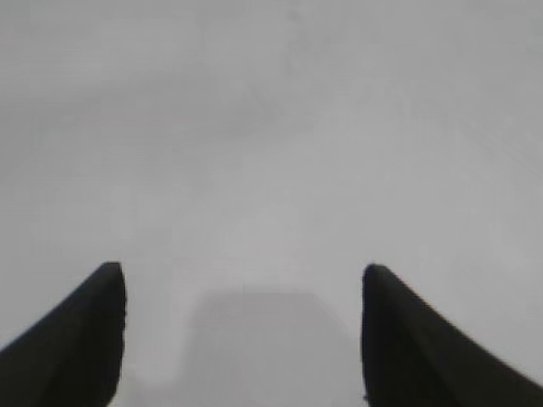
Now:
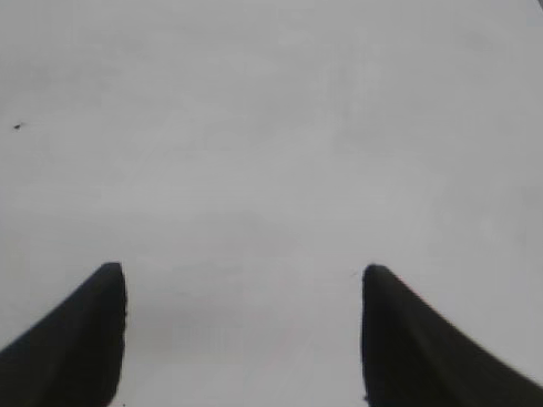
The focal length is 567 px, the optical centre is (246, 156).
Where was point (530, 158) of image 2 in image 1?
[490, 40]
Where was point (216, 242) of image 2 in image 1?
[166, 207]
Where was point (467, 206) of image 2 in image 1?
[423, 115]
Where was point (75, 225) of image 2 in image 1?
[11, 213]
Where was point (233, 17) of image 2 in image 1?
out of view
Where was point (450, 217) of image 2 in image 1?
[406, 132]
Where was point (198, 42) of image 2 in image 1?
out of view
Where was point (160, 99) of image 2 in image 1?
[66, 30]
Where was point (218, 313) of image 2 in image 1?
[181, 287]
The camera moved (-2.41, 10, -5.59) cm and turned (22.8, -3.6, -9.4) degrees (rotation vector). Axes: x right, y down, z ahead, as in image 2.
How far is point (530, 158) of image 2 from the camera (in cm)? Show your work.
Same point in image 1: (490, 40)
Lens distortion: small
Without the rotation = (490, 40) rotated by (-22.8, 3.6, 9.4) degrees = (535, 314)
Parallax in y = 314 − 158 = 156 px
Pixels from centre = 314 − 156 = 158 px
Depth = (focal length × move down − pixels from centre × move ahead) / parallax = (567 × 10 − 158 × (-5.59)) / 156 = (5670 − (-883.22)) / 156 = 6553.22 / 156 = 42.0 cm
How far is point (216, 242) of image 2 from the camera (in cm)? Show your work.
Same point in image 1: (166, 207)
Lens distortion: small
Without the rotation = (166, 207) rotated by (-22.8, 3.6, 9.4) degrees = (167, 441)
Parallax in y = 441 − 242 = 199 px
Pixels from centre = 441 − 156 = 285 px
Depth = (focal length × move down − pixels from centre × move ahead) / parallax = (567 × 10 − 285 × (-5.59)) / 199 = (5670 − (-1593.15)) / 199 = 7263.15 / 199 = 36.5 cm
